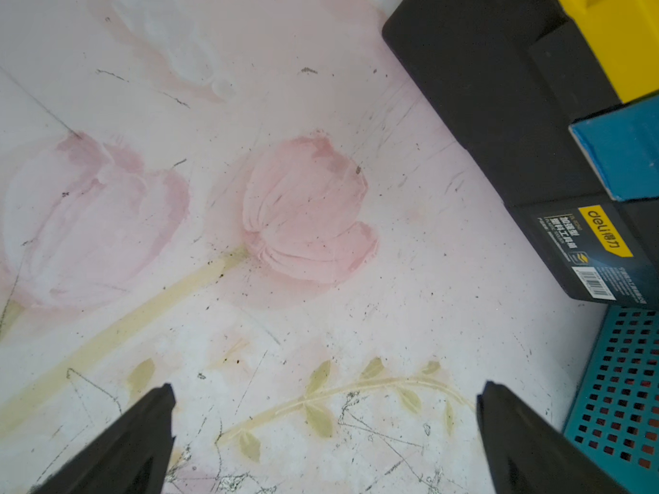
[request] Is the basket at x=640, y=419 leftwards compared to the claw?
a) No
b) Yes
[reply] a
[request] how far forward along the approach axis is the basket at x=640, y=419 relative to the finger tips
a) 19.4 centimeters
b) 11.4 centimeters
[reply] b
